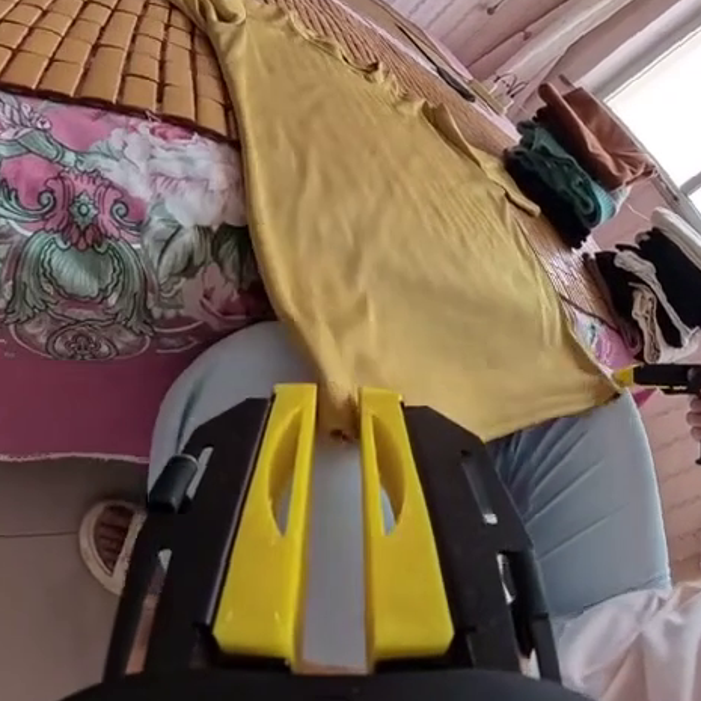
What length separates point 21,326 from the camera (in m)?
0.200

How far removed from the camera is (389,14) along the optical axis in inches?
61.93

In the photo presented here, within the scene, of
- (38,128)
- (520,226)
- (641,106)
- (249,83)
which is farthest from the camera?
(641,106)

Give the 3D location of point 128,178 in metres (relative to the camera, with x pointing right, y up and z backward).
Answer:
(-0.127, 0.101, -0.215)

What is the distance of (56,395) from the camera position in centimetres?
26.8

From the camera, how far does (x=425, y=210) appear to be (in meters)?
0.442

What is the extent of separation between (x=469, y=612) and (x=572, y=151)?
3.637 feet

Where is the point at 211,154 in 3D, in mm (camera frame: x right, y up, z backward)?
(-93, 133, -262)

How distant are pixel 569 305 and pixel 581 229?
0.371 metres

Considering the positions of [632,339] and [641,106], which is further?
[641,106]

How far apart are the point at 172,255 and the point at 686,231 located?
1.198 meters

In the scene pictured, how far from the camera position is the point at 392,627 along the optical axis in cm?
5.9

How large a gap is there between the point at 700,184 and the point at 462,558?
270.2cm

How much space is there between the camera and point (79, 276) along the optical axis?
0.659ft

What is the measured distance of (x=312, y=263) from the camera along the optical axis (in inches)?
11.08

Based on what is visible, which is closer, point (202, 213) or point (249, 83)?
point (202, 213)

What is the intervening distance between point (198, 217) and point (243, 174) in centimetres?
5.6

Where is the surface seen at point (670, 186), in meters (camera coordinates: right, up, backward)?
(1.716, 0.919, -1.817)

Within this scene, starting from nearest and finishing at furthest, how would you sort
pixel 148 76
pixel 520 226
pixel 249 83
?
pixel 148 76 < pixel 249 83 < pixel 520 226

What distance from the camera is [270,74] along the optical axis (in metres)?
0.379

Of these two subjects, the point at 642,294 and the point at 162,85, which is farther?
the point at 642,294

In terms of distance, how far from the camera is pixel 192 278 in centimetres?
23.9

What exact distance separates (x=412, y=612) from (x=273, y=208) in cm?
26.4
